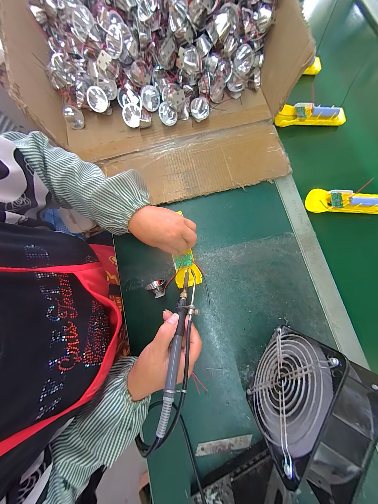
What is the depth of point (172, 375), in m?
0.21
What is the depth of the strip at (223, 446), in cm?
28.8
